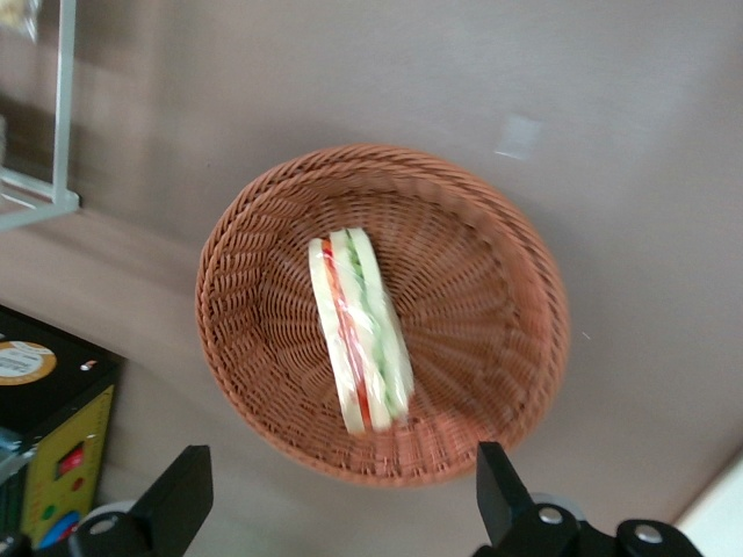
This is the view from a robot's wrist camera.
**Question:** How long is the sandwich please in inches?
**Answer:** close to 6.0 inches

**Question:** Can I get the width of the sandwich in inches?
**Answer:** Looks like 2.1 inches.

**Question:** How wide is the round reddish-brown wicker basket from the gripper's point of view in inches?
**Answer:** It measures about 11.4 inches.

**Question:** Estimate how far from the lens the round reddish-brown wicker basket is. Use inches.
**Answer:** Approximately 14.8 inches.

